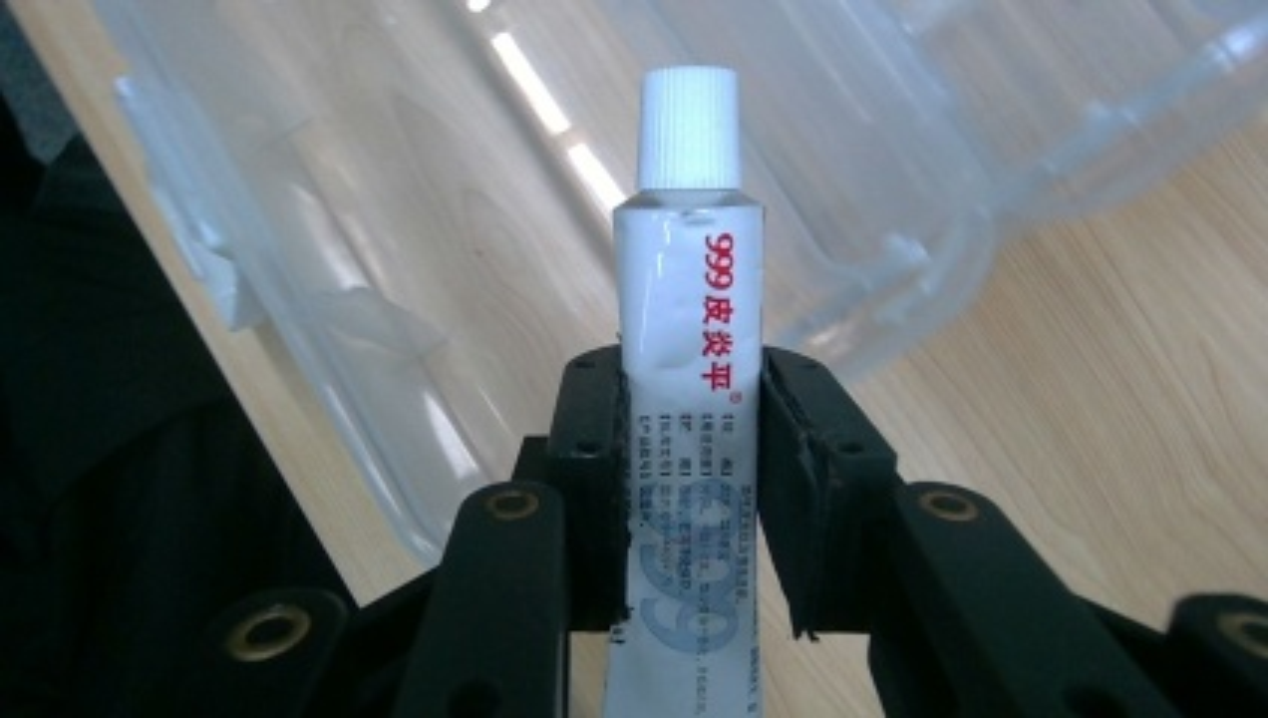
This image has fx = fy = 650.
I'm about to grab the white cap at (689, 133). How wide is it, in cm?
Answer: 1.4 centimetres
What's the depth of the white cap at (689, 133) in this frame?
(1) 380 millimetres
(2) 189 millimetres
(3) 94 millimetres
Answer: 3
